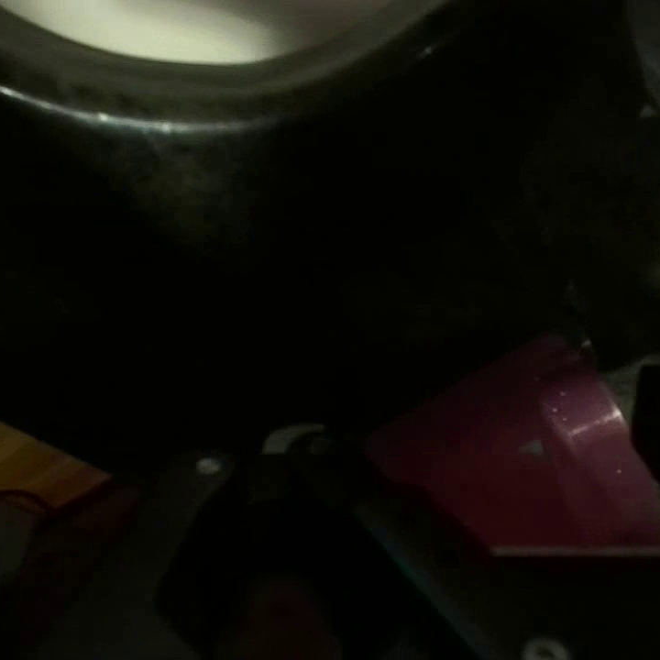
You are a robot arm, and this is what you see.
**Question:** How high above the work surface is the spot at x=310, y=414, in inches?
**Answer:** It's 0.0 inches up.

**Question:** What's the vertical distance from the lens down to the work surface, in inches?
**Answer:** The camera is at 5.0 inches.

